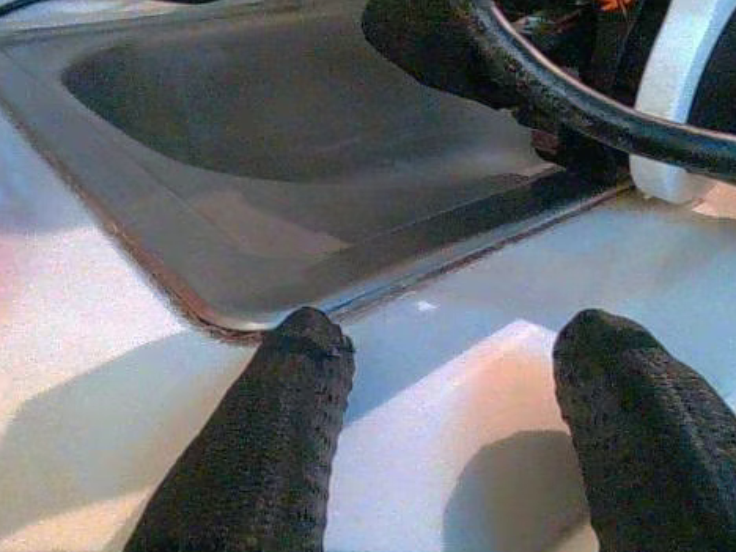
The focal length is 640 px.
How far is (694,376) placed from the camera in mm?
74

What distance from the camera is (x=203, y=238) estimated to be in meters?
0.16

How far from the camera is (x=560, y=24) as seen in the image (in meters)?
0.17

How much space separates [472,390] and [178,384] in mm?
55

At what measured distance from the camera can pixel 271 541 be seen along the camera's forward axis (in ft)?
0.20

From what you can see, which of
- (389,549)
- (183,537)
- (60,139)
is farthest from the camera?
(60,139)

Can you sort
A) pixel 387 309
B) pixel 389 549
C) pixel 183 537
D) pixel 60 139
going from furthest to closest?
pixel 60 139
pixel 387 309
pixel 389 549
pixel 183 537

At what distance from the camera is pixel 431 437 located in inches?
4.32

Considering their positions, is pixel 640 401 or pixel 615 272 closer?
pixel 640 401

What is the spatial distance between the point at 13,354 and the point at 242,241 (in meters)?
0.06

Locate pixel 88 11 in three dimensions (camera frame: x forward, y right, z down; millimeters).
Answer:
(500, -212, -201)

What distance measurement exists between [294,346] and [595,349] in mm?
42

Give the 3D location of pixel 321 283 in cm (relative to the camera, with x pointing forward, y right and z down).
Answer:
(14.4, -1.0, 0.2)

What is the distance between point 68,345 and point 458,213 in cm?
10.0

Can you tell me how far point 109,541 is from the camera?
93 mm

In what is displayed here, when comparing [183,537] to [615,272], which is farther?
[615,272]

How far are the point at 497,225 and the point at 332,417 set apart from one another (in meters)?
0.10

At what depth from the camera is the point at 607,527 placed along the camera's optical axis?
74 mm

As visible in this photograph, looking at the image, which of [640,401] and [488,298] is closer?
[640,401]

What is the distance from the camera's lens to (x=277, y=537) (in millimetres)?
62

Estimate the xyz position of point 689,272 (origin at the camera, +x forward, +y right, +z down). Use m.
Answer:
(0.156, 0.080, -0.001)

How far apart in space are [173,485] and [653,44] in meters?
0.15

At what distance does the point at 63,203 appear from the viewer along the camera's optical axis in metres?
0.19
